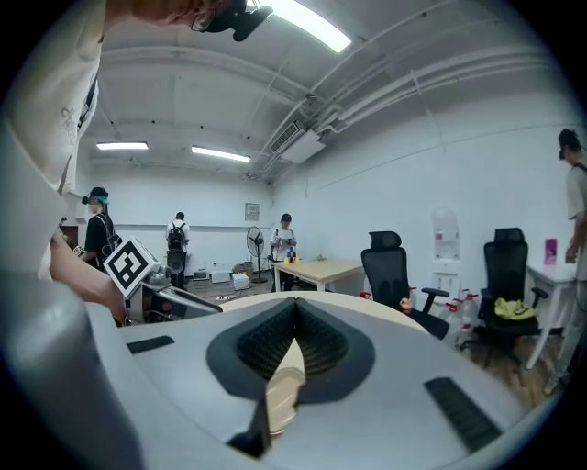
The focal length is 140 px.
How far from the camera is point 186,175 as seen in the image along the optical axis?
126.11 inches

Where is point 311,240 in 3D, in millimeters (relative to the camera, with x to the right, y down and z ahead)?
(384, 174, 2903)

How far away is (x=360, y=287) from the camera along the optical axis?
1747 mm

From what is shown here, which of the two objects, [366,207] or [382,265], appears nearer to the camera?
[382,265]

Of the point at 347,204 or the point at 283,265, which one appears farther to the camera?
the point at 347,204

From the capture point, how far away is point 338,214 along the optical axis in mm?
2332

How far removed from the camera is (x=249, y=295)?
2549 millimetres

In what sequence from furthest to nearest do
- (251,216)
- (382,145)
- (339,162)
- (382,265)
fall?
(251,216) → (339,162) → (382,145) → (382,265)

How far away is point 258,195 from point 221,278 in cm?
277.5

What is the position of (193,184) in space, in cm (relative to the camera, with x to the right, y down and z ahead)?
(-282.9, -137.7, 331.7)

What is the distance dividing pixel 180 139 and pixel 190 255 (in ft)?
9.660

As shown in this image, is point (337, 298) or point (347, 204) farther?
point (347, 204)

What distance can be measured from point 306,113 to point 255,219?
3249 millimetres

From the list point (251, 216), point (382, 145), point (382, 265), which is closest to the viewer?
point (382, 265)

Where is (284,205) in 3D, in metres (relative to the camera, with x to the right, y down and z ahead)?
(-0.239, -0.789, 3.921)

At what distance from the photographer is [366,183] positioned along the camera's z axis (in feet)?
6.174

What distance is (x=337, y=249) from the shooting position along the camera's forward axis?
2330 mm

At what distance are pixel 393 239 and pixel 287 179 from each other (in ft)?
10.989

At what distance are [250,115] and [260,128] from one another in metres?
0.478

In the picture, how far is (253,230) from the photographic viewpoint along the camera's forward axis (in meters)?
3.626

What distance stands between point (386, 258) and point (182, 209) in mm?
4442

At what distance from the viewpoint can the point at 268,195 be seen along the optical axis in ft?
15.125

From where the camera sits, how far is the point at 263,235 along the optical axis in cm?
449.8
